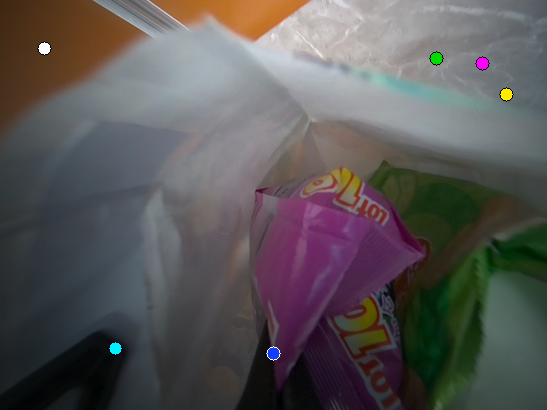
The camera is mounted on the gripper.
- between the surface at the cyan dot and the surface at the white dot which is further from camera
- the surface at the white dot
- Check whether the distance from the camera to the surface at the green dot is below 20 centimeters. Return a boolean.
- false
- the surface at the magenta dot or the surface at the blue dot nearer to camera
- the surface at the blue dot
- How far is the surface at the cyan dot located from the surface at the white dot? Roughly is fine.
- 56 centimeters
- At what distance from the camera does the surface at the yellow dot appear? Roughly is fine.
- 22 centimeters
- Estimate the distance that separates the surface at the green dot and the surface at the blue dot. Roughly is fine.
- 35 centimeters
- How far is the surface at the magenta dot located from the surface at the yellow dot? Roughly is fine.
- 4 centimeters
